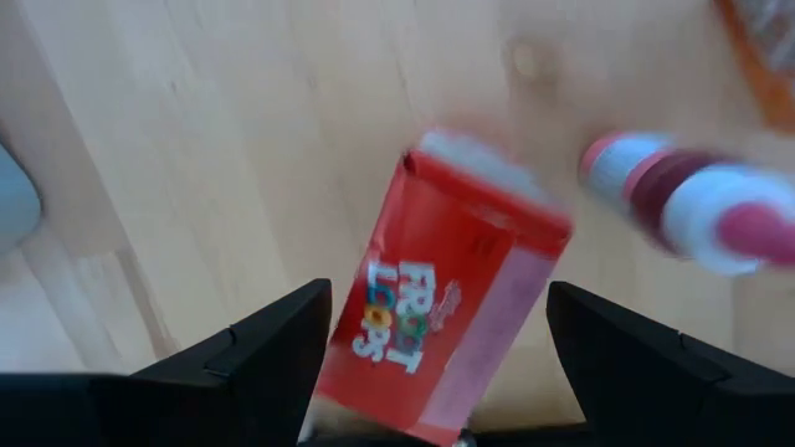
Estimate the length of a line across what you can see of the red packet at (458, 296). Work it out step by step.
Physical span ≈ 4.0 cm
Edge pixels: (367, 251), (520, 328)
Span in pixels = √((520 - 367)² + (328 - 251)²) = 171 px
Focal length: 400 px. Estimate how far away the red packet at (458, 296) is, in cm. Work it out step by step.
Distance = focal length × physical span / span in pixels = 400 × 4.0 / 171 = 9.4 cm
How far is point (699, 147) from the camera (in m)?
0.188
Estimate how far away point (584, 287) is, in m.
0.216
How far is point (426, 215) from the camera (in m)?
0.089
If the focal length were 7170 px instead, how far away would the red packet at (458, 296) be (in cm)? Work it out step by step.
Distance = focal length × physical span / span in pixels = 7170 × 4.0 / 171 = 167.7 cm
